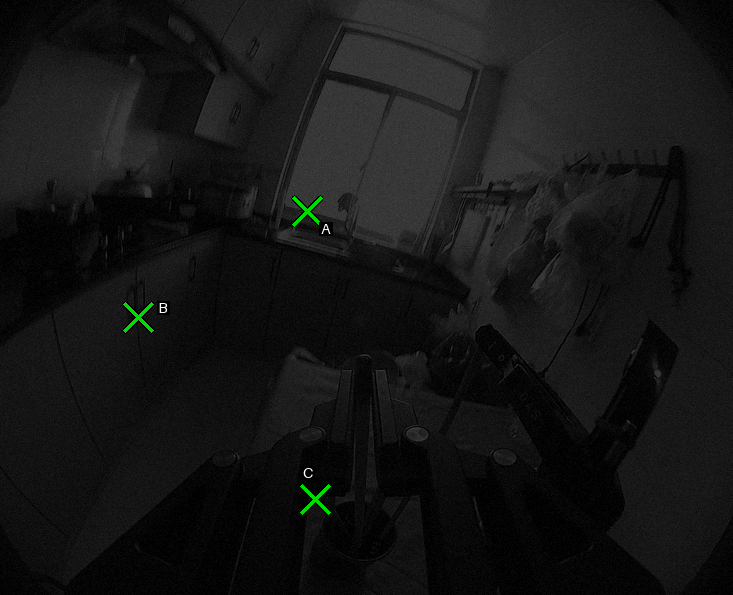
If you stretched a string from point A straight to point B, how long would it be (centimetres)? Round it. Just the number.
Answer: 149
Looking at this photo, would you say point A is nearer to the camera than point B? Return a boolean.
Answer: false
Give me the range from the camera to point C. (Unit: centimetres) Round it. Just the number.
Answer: 33
